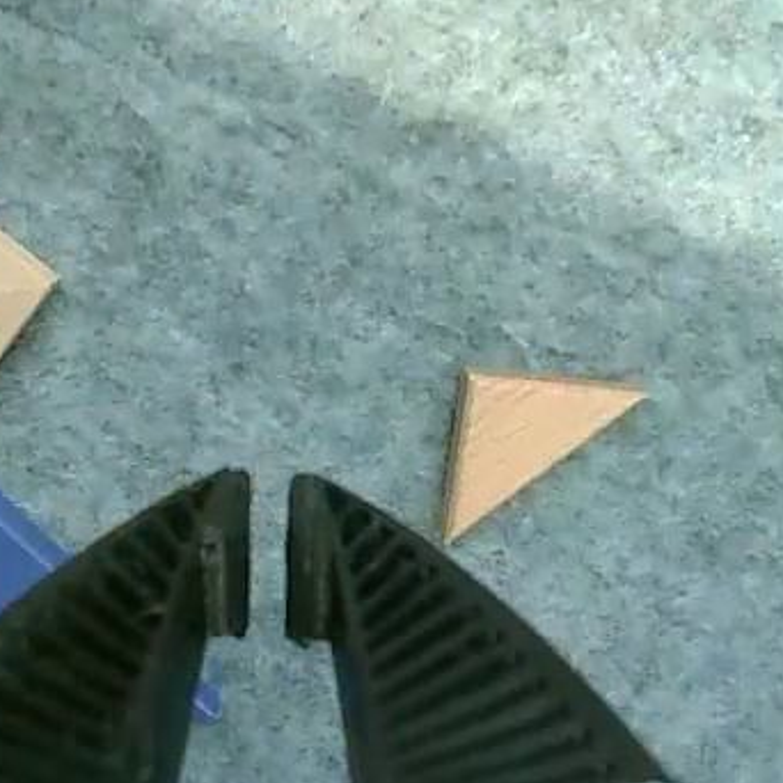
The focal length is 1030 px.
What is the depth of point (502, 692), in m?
0.090
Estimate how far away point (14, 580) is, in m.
0.196
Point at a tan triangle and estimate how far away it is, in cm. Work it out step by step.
Location: (520, 422)
Edge pixels: (475, 371), (546, 469)
Span in pixels = √((546 - 475)² + (469 - 371)²) = 121 px
Actual span ≈ 2.4 cm
Distance = focal length · actual span / span in pixels = 1030 · 2.4 / 121 = 20.4 cm
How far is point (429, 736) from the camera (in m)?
0.085
